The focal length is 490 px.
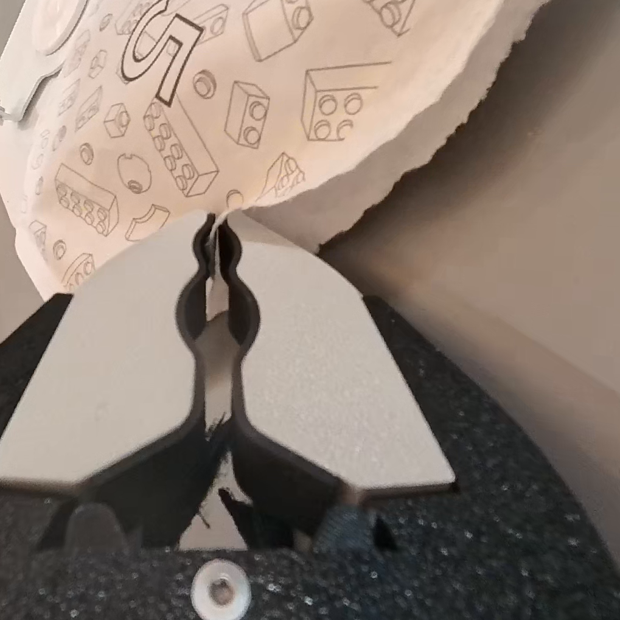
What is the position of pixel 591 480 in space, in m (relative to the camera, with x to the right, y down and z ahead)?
(0.045, 0.027, 0.098)

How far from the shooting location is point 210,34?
0.378 feet

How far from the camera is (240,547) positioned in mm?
136

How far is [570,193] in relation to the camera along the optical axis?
0.103 meters

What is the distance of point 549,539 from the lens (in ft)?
0.225

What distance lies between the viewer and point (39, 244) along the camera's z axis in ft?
0.532

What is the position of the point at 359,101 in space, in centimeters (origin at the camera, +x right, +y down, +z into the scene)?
(0.9, -4.5, 10.5)

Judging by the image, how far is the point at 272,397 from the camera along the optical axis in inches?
3.06

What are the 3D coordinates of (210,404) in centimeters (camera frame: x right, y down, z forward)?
(-3.2, 2.8, 14.8)

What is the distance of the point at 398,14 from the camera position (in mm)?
97

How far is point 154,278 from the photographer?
0.314ft

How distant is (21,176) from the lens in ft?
0.800
